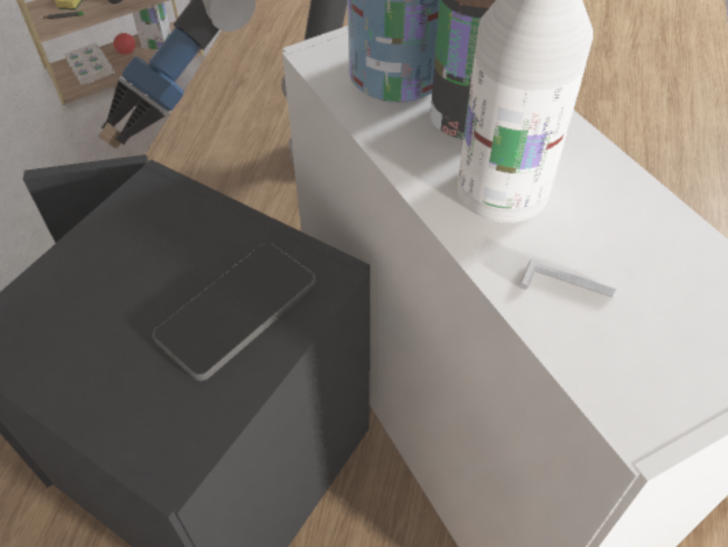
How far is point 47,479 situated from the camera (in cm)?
84.1

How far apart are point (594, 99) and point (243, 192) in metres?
0.633

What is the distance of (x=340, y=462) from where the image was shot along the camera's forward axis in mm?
858

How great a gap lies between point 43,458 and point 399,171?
1.550ft

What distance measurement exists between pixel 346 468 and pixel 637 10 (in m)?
1.101

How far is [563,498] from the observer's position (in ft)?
1.740

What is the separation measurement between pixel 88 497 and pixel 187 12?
607 millimetres

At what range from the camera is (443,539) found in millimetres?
825

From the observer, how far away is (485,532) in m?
0.716

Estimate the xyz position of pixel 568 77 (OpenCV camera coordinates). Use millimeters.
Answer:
(126, -121, 458)

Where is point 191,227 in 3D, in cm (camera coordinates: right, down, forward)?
(-16.7, -4.4, 69.5)

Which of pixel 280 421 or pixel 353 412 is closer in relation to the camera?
pixel 280 421

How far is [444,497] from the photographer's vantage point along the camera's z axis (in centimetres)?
79.2

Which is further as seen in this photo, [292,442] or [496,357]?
[292,442]

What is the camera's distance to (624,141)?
1.229 metres

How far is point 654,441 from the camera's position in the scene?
17.54 inches
